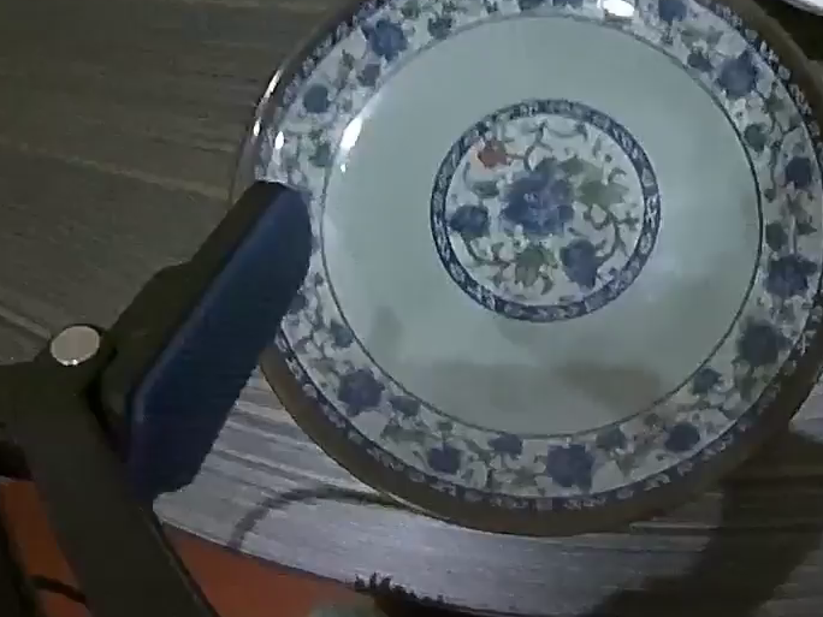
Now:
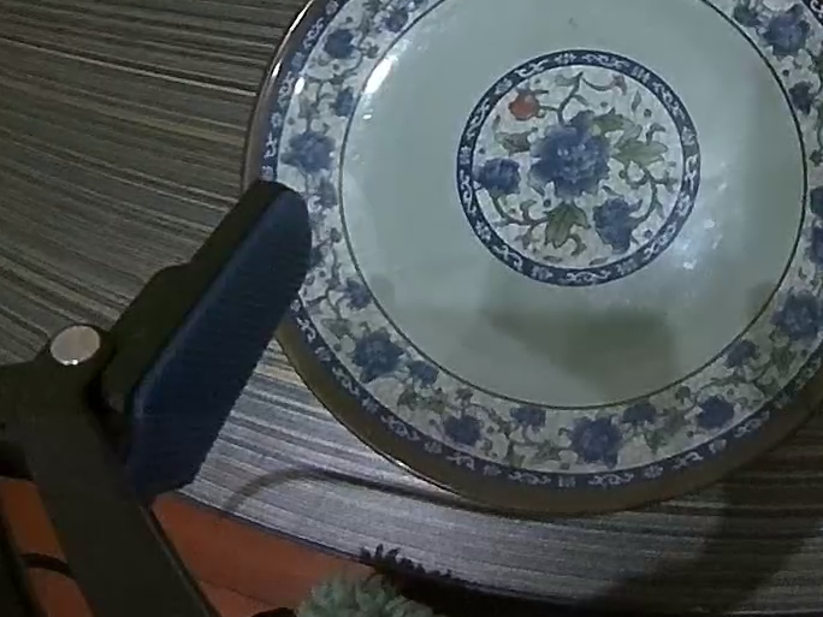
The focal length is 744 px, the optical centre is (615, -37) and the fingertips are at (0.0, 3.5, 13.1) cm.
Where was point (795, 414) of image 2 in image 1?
[758, 436]
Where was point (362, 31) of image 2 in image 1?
[338, 87]
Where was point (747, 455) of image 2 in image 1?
[714, 476]
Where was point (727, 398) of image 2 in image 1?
[693, 423]
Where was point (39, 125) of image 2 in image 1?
[32, 182]
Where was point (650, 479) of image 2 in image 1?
[623, 501]
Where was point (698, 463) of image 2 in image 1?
[667, 485]
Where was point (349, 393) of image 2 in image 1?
[336, 428]
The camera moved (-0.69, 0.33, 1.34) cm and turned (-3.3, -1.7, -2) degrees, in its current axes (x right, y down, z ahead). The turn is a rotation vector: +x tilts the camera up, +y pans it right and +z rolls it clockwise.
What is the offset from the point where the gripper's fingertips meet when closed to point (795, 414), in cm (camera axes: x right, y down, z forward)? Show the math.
Match in image 1: (758, 436)
Lens distortion: too large to triangulate
Depth by eye ≈ 16.5 cm
Right of the camera ≈ 4.7 cm
Down from the camera ≈ 11.8 cm
Offset = (right, down, depth) − fingertips = (4.7, 11.8, 16.5) − (0.0, 3.5, 13.1) = (4.7, 8.3, 3.4) cm
Between the fingers? no
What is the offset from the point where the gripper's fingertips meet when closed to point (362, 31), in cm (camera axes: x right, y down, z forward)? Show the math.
Match in image 1: (338, 87)
Lens distortion: too large to triangulate
Depth by eye ≈ 22.9 cm
Right of the camera ≈ -8.1 cm
Down from the camera ≈ 2.2 cm
Offset = (right, down, depth) − fingertips = (-8.1, 2.2, 22.9) − (0.0, 3.5, 13.1) = (-8.1, -1.3, 9.8) cm
Between the fingers? no
